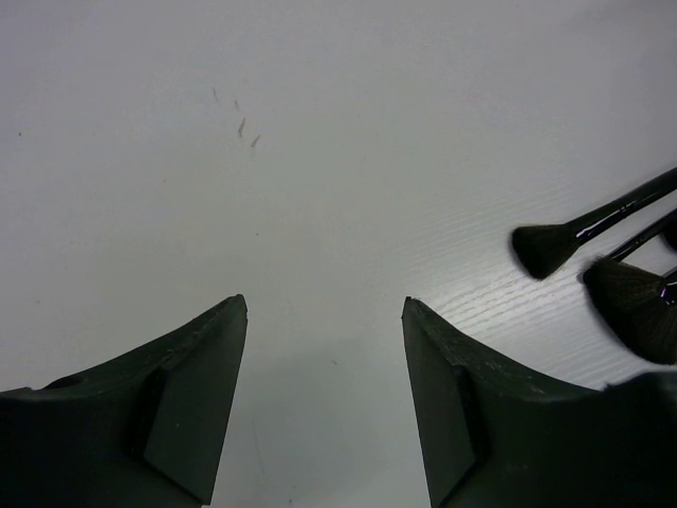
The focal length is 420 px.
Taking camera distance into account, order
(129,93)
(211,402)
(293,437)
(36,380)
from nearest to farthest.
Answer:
1. (211,402)
2. (293,437)
3. (36,380)
4. (129,93)

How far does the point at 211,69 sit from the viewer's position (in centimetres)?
34.4

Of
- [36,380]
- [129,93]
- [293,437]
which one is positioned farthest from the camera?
[129,93]

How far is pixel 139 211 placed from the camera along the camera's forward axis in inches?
12.66

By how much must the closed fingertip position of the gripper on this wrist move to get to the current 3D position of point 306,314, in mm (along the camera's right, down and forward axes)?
(-19, 24, 145)

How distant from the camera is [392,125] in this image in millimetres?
320

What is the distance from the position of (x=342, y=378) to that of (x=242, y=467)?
0.290 feet

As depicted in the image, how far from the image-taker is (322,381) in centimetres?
28.3

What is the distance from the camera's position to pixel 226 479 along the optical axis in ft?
0.90

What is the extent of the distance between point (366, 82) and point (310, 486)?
0.30 meters

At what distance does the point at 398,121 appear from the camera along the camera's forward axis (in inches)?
12.62

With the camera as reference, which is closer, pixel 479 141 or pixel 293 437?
pixel 293 437

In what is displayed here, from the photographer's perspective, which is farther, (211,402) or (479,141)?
(479,141)

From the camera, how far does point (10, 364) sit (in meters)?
0.30

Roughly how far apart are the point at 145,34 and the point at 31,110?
0.12m

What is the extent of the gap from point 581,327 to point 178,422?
10.73 inches

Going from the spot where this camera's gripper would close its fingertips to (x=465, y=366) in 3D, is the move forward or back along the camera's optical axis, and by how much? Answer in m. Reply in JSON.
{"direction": "back", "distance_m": 0.065}

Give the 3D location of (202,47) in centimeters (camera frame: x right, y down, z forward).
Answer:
(-11.9, -17.6, 35.0)

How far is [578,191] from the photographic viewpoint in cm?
29.7

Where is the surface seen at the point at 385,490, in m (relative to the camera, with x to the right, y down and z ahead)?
(0.028, 0.152, 0.265)

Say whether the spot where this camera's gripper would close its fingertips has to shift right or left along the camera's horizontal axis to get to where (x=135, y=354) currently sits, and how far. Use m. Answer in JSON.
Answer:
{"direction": "left", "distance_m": 0.040}

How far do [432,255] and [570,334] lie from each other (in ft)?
0.35

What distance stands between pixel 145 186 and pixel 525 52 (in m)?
0.32

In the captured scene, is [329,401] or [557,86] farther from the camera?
[557,86]

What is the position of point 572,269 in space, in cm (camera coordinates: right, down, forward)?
(16.0, 1.0, 28.6)

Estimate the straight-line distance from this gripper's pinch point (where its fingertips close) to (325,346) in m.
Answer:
0.15

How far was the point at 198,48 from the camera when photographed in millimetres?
350
